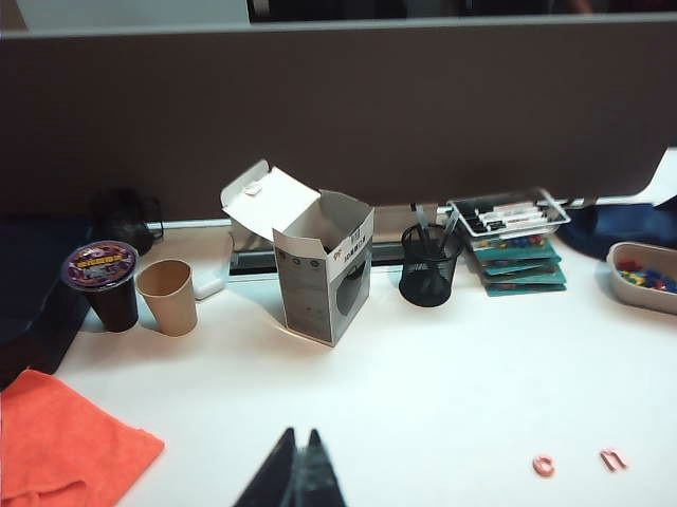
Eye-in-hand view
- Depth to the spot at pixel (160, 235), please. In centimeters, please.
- Roughly 88.9 cm.
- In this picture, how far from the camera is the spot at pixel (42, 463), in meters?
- Roughly 0.551 m.
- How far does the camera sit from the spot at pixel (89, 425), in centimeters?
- The camera is 59.1 cm from the spot at pixel (89, 425).
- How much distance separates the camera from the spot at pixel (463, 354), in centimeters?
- That's 67.9 cm.
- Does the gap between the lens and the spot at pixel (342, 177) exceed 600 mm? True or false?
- True
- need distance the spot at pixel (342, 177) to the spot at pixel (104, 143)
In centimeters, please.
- approx 38.7 cm
